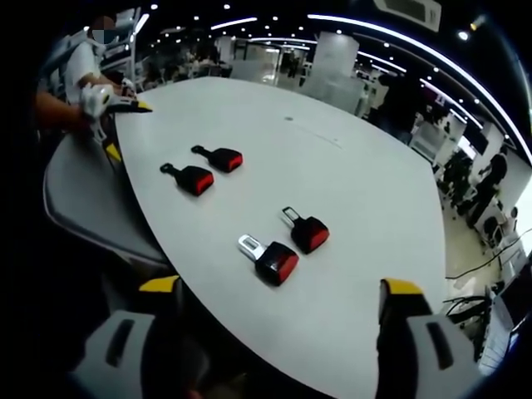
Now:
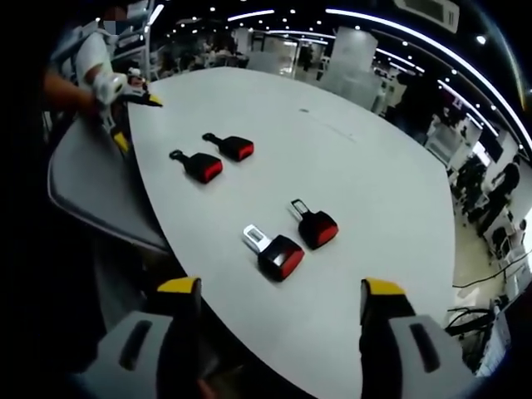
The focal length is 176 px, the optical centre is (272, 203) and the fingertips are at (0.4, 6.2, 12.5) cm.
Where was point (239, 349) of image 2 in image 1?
[241, 352]
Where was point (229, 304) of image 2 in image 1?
[231, 310]
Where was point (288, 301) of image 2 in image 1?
[286, 303]
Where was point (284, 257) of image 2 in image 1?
[280, 262]
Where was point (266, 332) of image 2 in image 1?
[268, 334]
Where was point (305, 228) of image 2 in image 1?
[297, 233]
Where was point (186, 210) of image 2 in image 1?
[181, 223]
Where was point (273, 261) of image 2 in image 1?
[270, 267]
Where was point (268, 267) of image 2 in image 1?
[266, 272]
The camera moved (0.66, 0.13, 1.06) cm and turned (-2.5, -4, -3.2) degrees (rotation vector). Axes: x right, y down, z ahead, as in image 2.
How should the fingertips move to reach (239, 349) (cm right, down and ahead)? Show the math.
Same point in image 1: (241, 352)
Lens distortion: too large to triangulate
Depth by eye ≈ 16.5 cm
Right of the camera ≈ -4.2 cm
Down from the camera ≈ 18.9 cm
From the fingertips = (right, down, depth) − fingertips = (-4.2, 18.9, 16.5) − (0.4, 6.2, 12.5) = (-4.6, 12.7, 4.0) cm
Between the fingers? no
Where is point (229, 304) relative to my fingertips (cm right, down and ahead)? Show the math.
Same point in image 1: (231, 310)
Lens distortion: too large to triangulate
Depth by eye ≈ 18.9 cm
Right of the camera ≈ -5.3 cm
Down from the camera ≈ 12.7 cm
From the fingertips = (right, down, depth) − fingertips = (-5.3, 12.7, 18.9) − (0.4, 6.2, 12.5) = (-5.7, 6.5, 6.4) cm
Between the fingers? no
